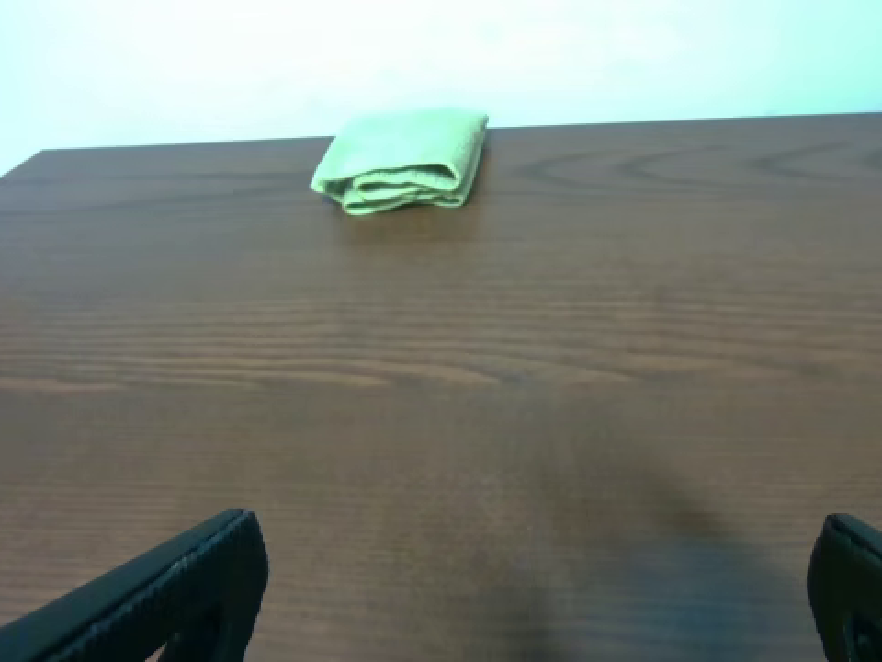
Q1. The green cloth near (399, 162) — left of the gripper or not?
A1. Yes.

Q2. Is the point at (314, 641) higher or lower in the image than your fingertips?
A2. Lower.

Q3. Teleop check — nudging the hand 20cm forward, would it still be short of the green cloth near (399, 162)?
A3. Yes.

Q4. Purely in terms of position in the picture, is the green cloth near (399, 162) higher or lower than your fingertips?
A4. Higher.

